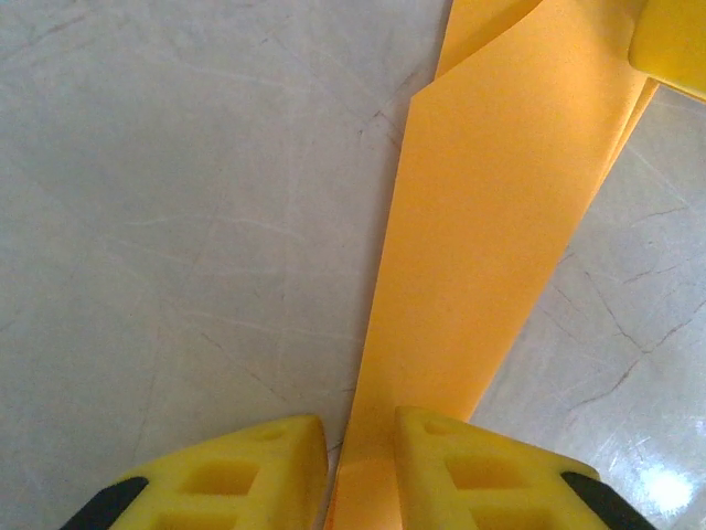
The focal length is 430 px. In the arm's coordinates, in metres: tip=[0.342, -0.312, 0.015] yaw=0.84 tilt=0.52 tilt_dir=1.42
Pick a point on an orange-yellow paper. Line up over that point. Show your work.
Orange-yellow paper: at (523, 122)
Going straight down, the gripper lands at: (350, 430)
Gap right in the picture ≈ 0.040 m
Gap up in the picture ≈ 0.065 m
Picture right, in the arm's axes = (cos(yaw), sin(yaw)) = (cos(0.84), sin(0.84)) = (0.667, 0.745)
Picture up, in the arm's axes = (-sin(yaw), cos(yaw)) = (-0.745, 0.667)
Move = gap right * picture right + gap up * picture up = 0.040 * (0.667, 0.745) + 0.065 * (-0.745, 0.667) = (-0.022, 0.073) m
Target = tip + move = (0.342, -0.312) + (-0.022, 0.073) = (0.320, -0.239) m
Distance to move = sqrt((-0.022)^2 + 0.073^2) = 0.076 m
Already lined up (within 0.02 m)? 0.076 >= 0.02, so no
